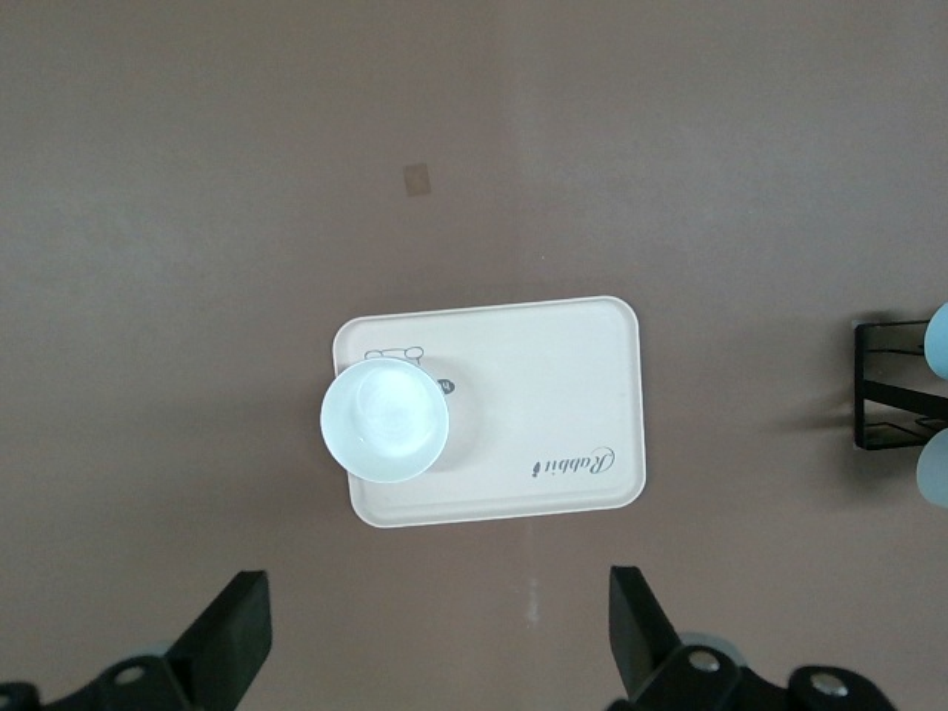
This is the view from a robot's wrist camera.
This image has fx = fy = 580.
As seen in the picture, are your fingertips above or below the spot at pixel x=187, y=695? The fingertips appear above the spot at pixel x=187, y=695 in the picture.
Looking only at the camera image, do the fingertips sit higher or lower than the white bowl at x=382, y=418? The fingertips are lower in the camera image.
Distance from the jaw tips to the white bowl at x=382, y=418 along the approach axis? 40.8 cm more.
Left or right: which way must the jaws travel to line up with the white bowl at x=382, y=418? The white bowl at x=382, y=418? left.
